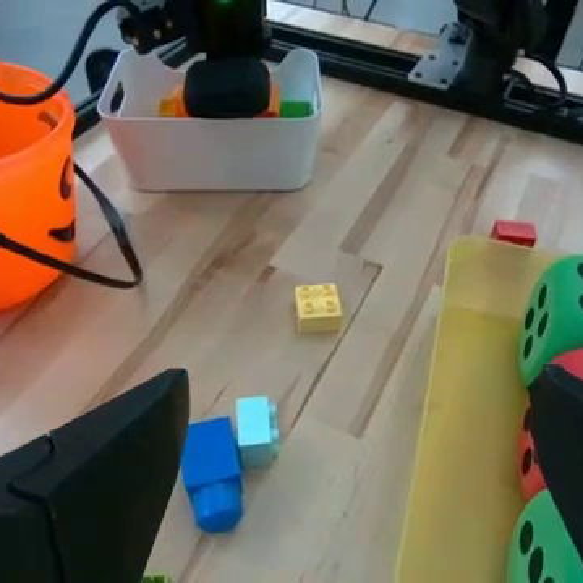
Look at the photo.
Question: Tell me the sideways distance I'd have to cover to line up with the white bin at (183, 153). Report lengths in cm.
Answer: Something like 12.3 cm to the left.

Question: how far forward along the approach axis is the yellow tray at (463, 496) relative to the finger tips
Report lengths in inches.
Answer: The yellow tray at (463, 496) is 6.4 in ahead.

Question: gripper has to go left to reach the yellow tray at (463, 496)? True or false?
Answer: False.

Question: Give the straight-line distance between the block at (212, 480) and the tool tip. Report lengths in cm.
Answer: The fingertips are 21.0 cm from the block at (212, 480).

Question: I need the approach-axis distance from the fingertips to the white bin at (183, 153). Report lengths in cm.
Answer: Around 38.6 cm forward.

